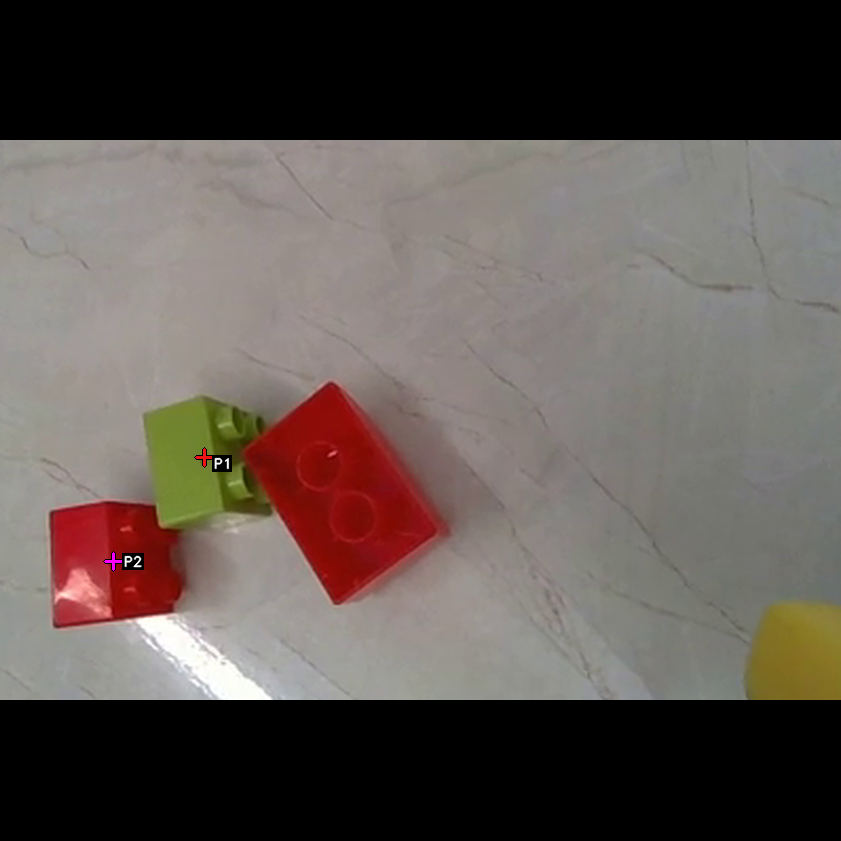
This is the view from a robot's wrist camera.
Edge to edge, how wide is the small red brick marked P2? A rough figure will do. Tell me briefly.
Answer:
The small red brick marked P2 has a width of 34 millimeters.
